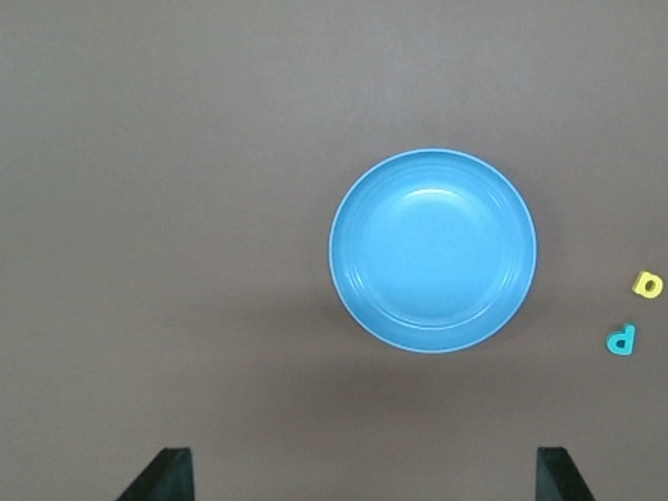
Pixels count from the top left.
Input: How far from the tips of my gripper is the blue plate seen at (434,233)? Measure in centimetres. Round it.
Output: 41
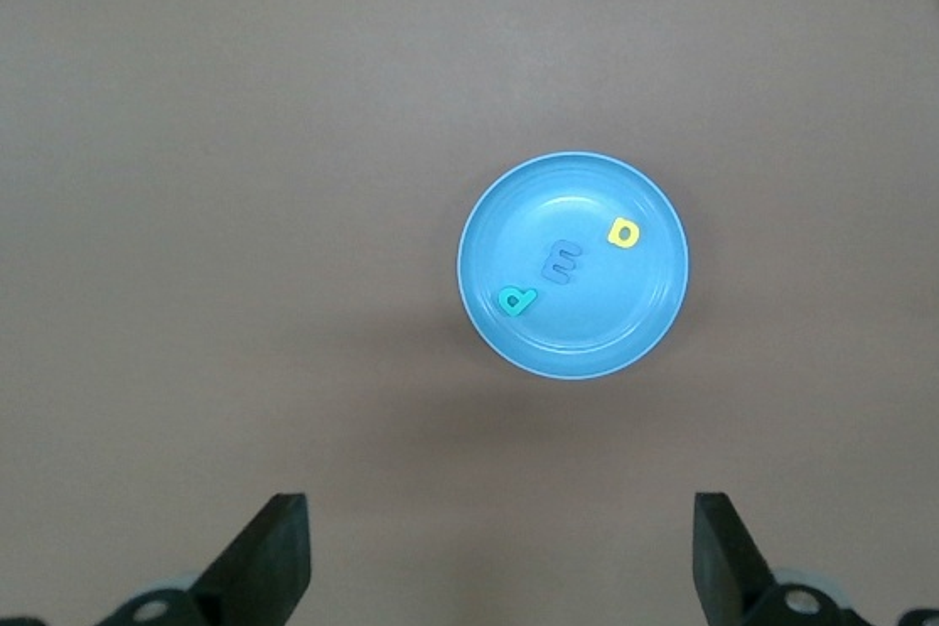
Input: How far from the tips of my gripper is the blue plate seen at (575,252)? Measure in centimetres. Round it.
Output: 42
